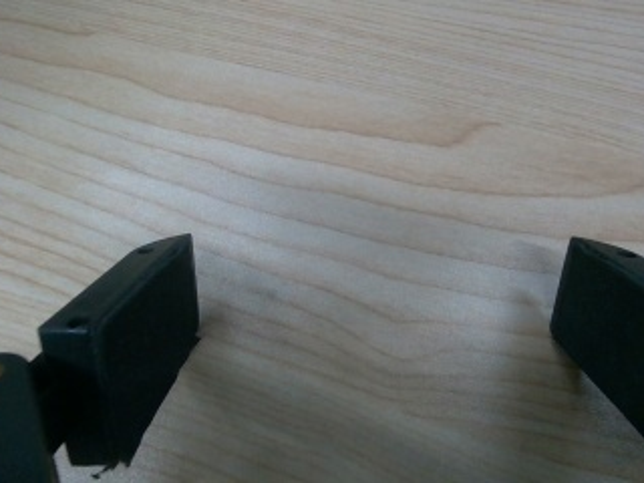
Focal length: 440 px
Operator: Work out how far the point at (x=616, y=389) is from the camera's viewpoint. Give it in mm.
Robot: 72
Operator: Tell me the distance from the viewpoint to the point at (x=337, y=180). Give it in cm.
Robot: 12
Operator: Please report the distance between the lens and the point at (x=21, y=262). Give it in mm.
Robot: 112
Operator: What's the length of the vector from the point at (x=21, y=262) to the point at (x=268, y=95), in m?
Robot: 0.08
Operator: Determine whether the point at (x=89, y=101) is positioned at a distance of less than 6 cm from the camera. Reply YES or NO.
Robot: NO
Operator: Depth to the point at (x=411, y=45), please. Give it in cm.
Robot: 14
